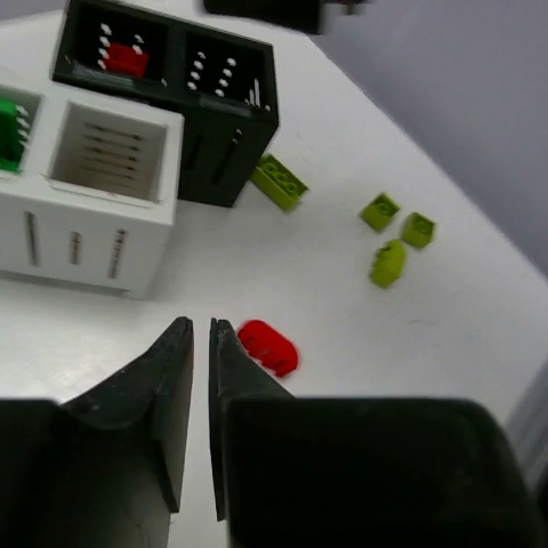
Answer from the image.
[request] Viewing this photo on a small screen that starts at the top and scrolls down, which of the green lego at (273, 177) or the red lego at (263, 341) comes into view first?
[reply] the green lego
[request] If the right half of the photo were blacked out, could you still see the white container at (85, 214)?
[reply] yes
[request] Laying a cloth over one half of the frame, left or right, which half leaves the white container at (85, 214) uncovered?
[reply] right
